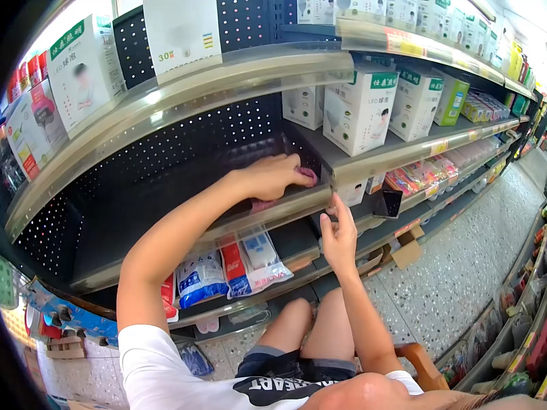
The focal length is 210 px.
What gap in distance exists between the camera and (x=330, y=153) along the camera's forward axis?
406mm

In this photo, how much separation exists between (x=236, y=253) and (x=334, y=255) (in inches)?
11.56

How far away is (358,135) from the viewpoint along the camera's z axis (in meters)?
0.351

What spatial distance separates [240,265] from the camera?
1.744 ft

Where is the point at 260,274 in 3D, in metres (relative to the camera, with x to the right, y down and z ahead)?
(-0.036, 0.176, 0.517)

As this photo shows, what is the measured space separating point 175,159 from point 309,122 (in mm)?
373

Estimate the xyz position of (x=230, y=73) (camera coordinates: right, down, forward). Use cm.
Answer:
(-5.4, -14.7, 20.1)

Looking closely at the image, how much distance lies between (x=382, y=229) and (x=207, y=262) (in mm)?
717

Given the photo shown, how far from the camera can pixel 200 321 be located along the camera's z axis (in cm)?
94.0

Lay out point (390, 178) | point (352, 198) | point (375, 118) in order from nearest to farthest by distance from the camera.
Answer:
point (375, 118) < point (352, 198) < point (390, 178)

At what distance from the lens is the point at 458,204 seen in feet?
3.910

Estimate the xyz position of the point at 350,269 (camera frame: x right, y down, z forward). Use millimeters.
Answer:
(136, 117, 349)

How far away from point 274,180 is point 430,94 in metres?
0.381

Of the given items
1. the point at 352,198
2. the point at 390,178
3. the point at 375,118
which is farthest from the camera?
the point at 390,178

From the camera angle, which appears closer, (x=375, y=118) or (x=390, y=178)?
(x=375, y=118)

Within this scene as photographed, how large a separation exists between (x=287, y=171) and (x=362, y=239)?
65.4cm

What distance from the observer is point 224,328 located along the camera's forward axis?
3.109 feet

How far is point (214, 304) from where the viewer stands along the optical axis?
0.716 m

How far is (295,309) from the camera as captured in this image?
2.329ft

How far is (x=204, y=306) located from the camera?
69.8cm

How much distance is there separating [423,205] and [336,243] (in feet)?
2.708

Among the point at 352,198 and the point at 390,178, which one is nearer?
the point at 352,198
